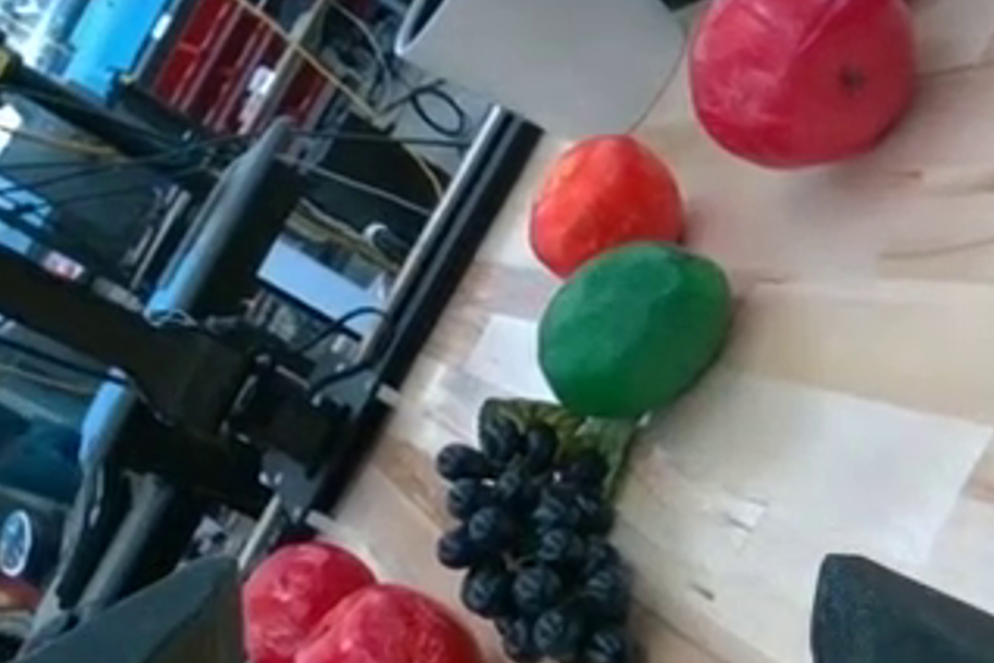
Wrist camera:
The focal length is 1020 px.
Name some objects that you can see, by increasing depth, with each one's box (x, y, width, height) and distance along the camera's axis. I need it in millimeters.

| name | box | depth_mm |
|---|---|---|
| green lime | [538, 244, 193, 175] | 397 |
| red tomato | [528, 134, 157, 144] | 465 |

